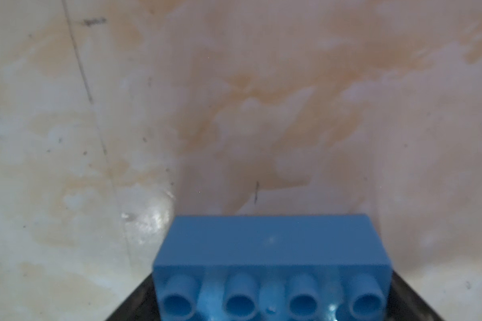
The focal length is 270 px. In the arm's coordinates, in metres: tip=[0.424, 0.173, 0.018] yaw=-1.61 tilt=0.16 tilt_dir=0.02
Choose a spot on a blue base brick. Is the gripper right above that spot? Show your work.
Blue base brick: pixel (299, 273)
Going straight down, the gripper lands at: (272, 282)
Offset right in the image ≈ 0.007 m
Offset up in the image ≈ 0.020 m
Image right, in the arm's axes = (cos(yaw), sin(yaw)) = (cos(-1.61), sin(-1.61)) = (-0.039, -0.999)
Image up, in the arm's axes = (-sin(yaw), cos(yaw)) = (0.999, -0.039)
Move = offset right × image right + offset up × image up = 0.007 × (-0.039, -0.999) + 0.020 × (0.999, -0.039) = (0.020, -0.008) m
Target = tip + move = (0.424, 0.173) + (0.020, -0.008) = (0.444, 0.165) m
Distance to move = √(0.020² + (-0.008)²) = 0.022 m
Lined up (within 0.02 m)? 0.022 ≥ 0.02, so no
